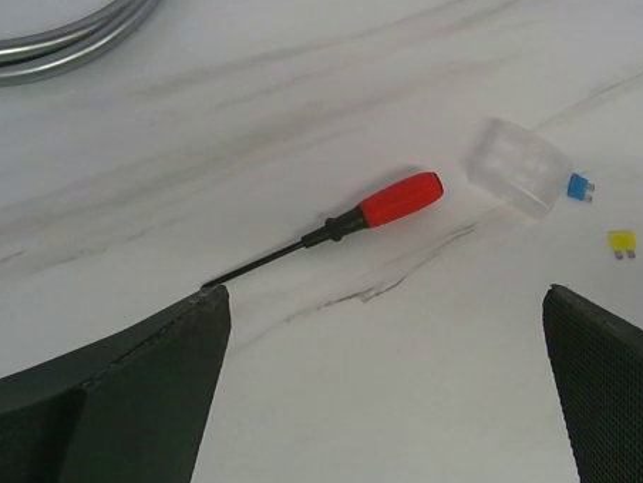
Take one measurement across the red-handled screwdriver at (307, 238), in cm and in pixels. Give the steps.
Real span ≈ 16.3 cm
Edge pixels: (204, 283), (439, 182)
Span in the image = sqrt((439 - 204)^2 + (283 - 182)^2) = 256 px
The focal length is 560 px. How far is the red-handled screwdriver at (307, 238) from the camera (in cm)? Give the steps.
Distance = focal length * real span / span in the image = 560 * 16.3 / 256 = 35.7 cm
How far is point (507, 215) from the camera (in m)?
0.393
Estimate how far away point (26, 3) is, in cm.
39.1
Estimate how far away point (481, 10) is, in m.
0.456
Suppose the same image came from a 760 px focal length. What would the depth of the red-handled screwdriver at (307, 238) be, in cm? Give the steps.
Distance = focal length * real span / span in the image = 760 * 16.3 / 256 = 48.4 cm
